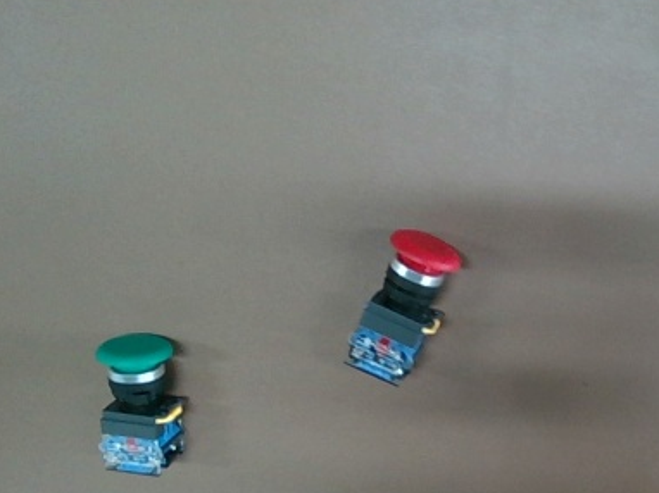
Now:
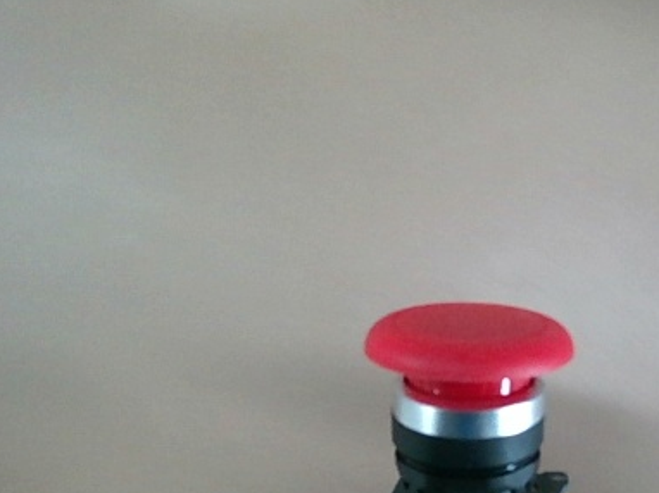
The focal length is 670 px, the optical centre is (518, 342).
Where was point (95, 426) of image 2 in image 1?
out of view
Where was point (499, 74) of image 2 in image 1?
out of view
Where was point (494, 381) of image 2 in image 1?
moved
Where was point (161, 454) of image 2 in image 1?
out of view
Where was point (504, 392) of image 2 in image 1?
moved
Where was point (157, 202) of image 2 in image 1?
out of view
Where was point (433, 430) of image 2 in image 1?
moved
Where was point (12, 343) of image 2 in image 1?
out of view
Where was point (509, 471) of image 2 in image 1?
moved
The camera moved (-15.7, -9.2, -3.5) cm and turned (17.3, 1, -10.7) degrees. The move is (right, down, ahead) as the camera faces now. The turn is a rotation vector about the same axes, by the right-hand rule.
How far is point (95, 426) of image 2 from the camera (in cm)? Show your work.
Same point in image 1: out of view, so can't triangulate
Depth by eye ~ 42.8 cm
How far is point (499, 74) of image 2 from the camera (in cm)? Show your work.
Same point in image 1: out of view, so can't triangulate
Depth by eye ~ 40.7 cm
